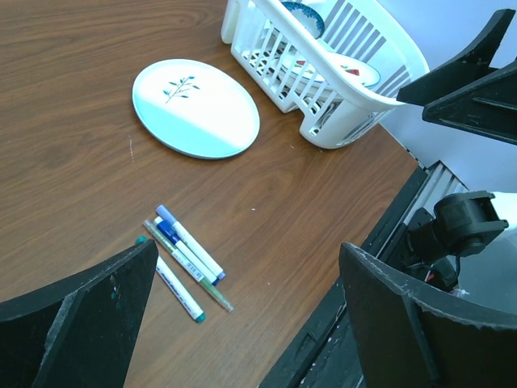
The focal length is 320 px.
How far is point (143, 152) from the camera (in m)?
0.444
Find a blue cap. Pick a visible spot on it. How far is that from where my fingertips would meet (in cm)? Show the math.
Where the fingertips would meet: pixel (246, 248), depth ≈ 14.8 cm
Blue cap: pixel (164, 213), depth ≈ 40.2 cm
Forward = object depth − fingertip depth = 40.2 − 14.8 = 25.4 cm
Right of the fingertips ≈ -11.9 cm
Down from the fingertips ≈ -0.3 cm
Distance = √(forward² + right² + down²) = √(25.4² + (-11.9)² + (-0.3)²) = 28.1 cm
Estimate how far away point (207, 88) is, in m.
0.546
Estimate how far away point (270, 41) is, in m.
0.548
